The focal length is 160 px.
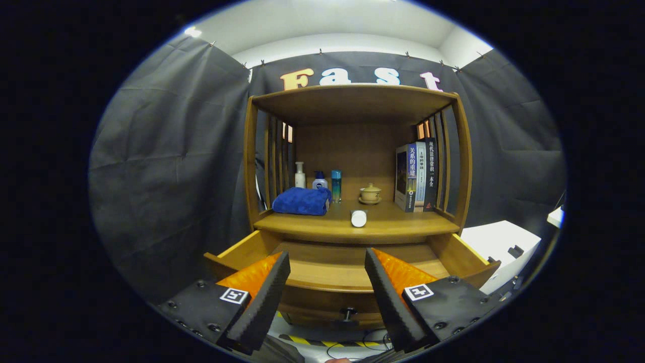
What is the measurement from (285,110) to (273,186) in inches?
11.40

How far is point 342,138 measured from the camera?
0.70m

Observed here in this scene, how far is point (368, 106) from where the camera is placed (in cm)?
40.5

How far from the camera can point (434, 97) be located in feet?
0.92

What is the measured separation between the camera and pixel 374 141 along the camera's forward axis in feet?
2.22

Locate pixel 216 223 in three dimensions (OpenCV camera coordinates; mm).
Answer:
(-740, 272, 904)

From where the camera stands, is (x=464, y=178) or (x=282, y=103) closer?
(x=464, y=178)

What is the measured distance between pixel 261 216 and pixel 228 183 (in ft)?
2.63

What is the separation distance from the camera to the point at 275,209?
0.52m

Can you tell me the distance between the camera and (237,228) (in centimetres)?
106.0

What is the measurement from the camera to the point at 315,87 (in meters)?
0.31

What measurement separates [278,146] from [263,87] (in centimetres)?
117.2

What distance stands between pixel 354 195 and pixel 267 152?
426 mm

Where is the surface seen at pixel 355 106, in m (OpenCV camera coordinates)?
(0.079, -0.264, 0.407)

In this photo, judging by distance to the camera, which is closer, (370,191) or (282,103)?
(282,103)

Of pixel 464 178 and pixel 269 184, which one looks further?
pixel 269 184

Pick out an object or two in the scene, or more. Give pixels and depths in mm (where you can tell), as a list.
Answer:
- white box (497,244)
- small white cylinder (358,218): 401 mm
- countertop (398,225)
- lidded tea cup (371,193): 610 mm
- folded blue towel (301,200): 502 mm

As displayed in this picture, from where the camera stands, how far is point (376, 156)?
687 millimetres
